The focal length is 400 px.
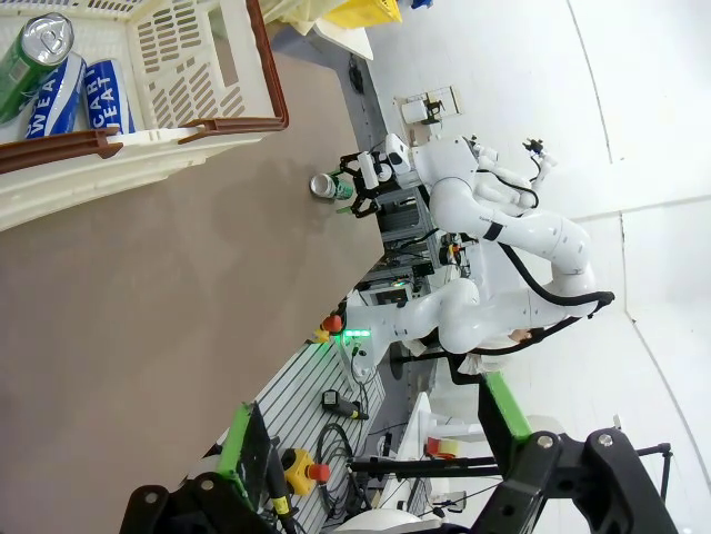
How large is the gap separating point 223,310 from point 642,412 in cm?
332.7

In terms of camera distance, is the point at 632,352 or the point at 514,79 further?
the point at 514,79

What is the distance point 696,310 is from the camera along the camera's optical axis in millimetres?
3455

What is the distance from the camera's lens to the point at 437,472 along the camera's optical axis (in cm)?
95.2

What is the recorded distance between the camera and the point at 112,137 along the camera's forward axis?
196mm

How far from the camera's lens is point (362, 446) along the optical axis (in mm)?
1214

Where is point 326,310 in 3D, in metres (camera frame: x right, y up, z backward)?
(-0.080, -0.050, -0.872)

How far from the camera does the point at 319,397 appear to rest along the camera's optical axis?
3.360 feet

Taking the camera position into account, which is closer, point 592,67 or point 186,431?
point 186,431

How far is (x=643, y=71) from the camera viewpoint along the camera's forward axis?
3170mm

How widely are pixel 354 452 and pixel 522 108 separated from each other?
13.896 ft

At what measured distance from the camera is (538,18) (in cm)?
344.1

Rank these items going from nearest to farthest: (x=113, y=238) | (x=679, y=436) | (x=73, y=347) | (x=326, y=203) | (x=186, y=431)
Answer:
1. (x=73, y=347)
2. (x=113, y=238)
3. (x=186, y=431)
4. (x=326, y=203)
5. (x=679, y=436)

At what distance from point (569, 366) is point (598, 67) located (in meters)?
3.27

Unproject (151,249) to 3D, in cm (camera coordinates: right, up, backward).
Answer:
(-26.3, 4.8, -45.2)

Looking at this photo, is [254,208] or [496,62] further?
[496,62]

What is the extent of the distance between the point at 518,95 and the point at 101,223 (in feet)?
15.21

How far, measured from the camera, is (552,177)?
13.776ft

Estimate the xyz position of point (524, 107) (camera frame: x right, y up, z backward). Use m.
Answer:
(1.840, 2.047, -3.989)

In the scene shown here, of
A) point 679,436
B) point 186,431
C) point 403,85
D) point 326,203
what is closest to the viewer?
point 186,431

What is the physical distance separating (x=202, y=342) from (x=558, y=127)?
4586 mm

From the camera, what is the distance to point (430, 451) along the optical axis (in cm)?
139.6

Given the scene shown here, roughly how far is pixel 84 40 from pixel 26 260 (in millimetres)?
284
